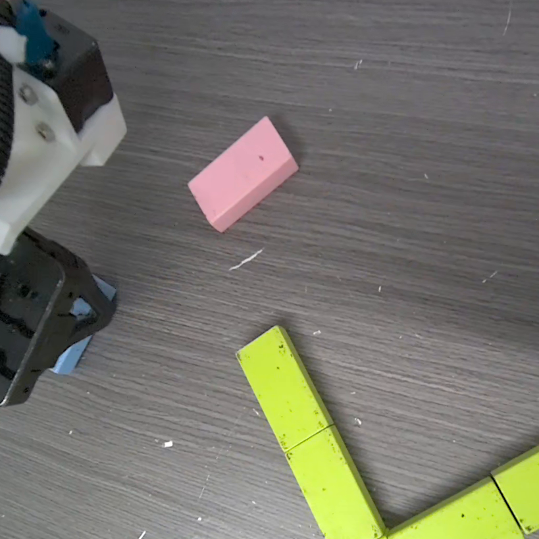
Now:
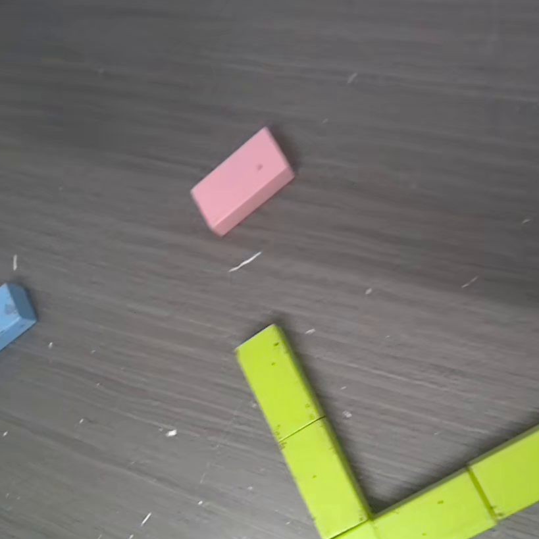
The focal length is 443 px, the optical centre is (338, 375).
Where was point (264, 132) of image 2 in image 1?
[265, 123]
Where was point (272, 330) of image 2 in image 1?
[275, 331]
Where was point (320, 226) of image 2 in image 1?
[326, 221]
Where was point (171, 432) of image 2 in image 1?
[167, 443]
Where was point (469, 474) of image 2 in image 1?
[493, 484]
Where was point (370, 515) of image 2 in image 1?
[385, 531]
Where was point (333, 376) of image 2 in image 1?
[342, 381]
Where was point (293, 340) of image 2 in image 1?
[298, 342]
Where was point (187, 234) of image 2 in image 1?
[183, 231]
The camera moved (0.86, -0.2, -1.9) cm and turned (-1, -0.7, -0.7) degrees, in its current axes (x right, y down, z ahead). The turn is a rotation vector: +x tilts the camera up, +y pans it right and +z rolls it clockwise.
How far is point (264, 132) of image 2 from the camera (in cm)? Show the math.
In image 1: (265, 123)
Lens distortion: small, but non-square pixels can throw off triangulation
Depth ≈ 26.9 cm
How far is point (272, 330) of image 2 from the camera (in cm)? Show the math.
In image 1: (275, 331)
Lens distortion: small
Corrected for the turn = (275, 331) rotated by (1, 0.7, 0.7) degrees = (281, 323)
Parallax in x = 281 − 272 = 9 px, too small to triangulate
Depth ≈ 26.5 cm
